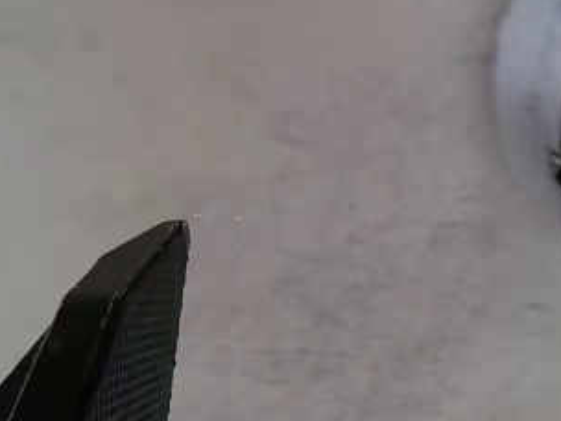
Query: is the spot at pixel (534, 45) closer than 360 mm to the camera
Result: yes
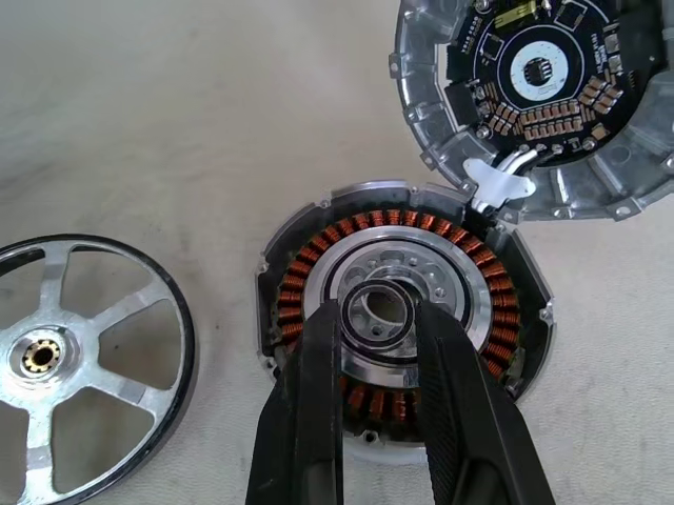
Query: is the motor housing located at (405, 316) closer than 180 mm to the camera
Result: yes
